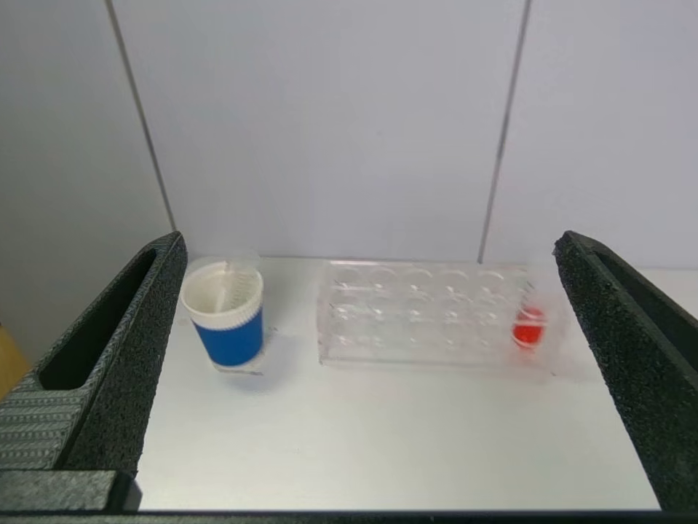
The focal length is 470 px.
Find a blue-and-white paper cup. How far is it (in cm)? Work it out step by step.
Location: (228, 328)
Edges: (221, 261), (222, 366)
Span in pixels = √((222 − 221)² + (366 − 261)²) = 105 px
Real span ≈ 11.0 cm
Distance = focal length × real span / span in pixels = 470 × 11.0 / 105 = 49.2 cm
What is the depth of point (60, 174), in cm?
62.0
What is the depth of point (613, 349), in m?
0.096
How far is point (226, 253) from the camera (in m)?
0.666
